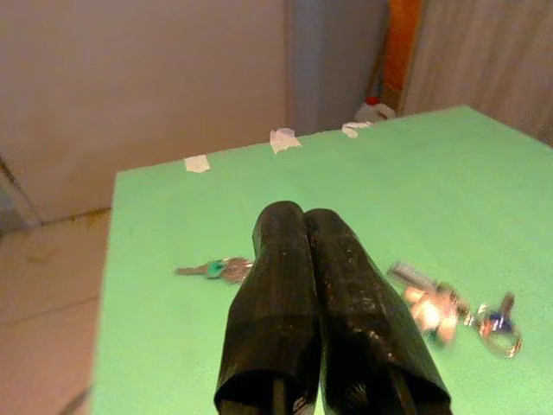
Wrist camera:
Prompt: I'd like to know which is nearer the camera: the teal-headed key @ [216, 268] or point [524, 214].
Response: teal-headed key @ [216, 268]

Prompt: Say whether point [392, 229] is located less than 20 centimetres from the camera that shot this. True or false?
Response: false

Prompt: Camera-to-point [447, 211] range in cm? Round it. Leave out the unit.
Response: 41

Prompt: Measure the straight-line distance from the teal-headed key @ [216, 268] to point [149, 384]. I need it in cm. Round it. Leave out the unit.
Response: 11

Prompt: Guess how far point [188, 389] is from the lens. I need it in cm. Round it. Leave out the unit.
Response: 25

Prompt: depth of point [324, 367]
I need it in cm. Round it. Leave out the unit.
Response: 6

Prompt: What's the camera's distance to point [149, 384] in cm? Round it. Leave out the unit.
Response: 25

